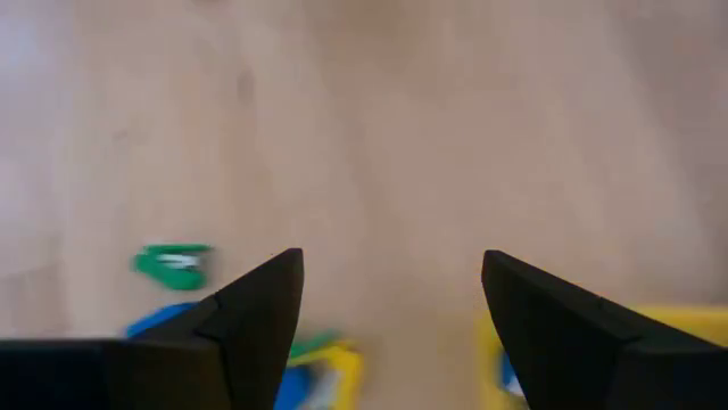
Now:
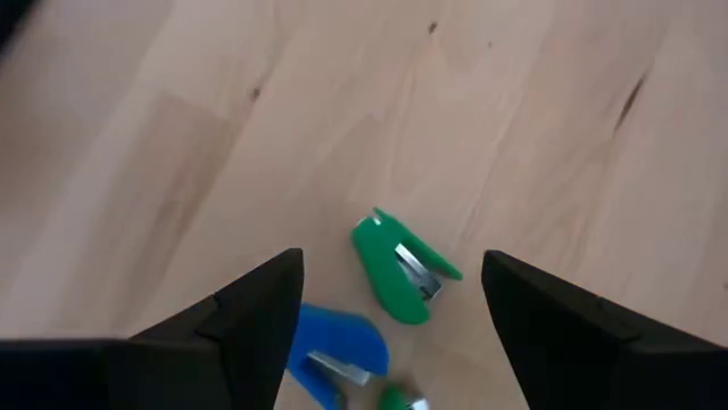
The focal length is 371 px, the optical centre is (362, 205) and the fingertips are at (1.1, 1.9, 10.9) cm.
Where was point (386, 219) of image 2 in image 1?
[150, 248]
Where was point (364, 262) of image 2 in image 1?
[152, 276]
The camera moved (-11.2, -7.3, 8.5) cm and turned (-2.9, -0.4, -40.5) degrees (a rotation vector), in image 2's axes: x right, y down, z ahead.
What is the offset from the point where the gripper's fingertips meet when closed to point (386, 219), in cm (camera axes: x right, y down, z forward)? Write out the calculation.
In image 1: (150, 248)
Lens distortion: small
Without the rotation = (150, 248) rotated by (2.9, 0.4, 40.5) degrees = (181, 83)
Shift in x = 181 - 386 = -205 px
Pixels from centre = 181 - 362 = -181 px
Depth = (focal length * move right - pixels from centre * move ahead) / shift = (371 * (-11.2) - (-181) * 8.5) / (-205) = (-4155.2 - (-1538.5)) / (-205) = -2616.7 / (-205) = 12.8 cm
Right of the camera = (x - centre x) * depth / focal length = (386 - 362) * 12.8 / 371 = 0.8 cm
Down from the camera = (y - centre y) * depth / focal length = (219 - 205) * 12.8 / 371 = 0.5 cm
Offset = (right, down, depth) - fingertips = (0.8, 0.5, 12.8) - (1.1, 1.9, 10.9) = (-0.3, -1.4, 1.9) cm
Is that point where the fingertips would close? no
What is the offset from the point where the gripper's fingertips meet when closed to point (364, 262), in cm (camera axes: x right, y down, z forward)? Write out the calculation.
In image 1: (152, 276)
Lens distortion: small
Without the rotation = (152, 276) rotated by (2.9, 0.4, 40.5) degrees = (165, 106)
Shift in x = 165 - 364 = -199 px
Pixels from centre = 165 - 362 = -197 px
Depth = (focal length * move right - pixels from centre * move ahead) / shift = (371 * (-11.2) - (-197) * 8.5) / (-199) = (-4155.2 - (-1674.5)) / (-199) = -2480.7 / (-199) = 12.5 cm
Right of the camera = (x - centre x) * depth / focal length = (364 - 362) * 12.5 / 371 = 0.1 cm
Down from the camera = (y - centre y) * depth / focal length = (262 - 205) * 12.5 / 371 = 1.9 cm
Offset = (right, down, depth) - fingertips = (0.1, 1.9, 12.5) - (1.1, 1.9, 10.9) = (-1.0, 0.0, 1.6) cm
Is that point where the fingertips would close? maybe
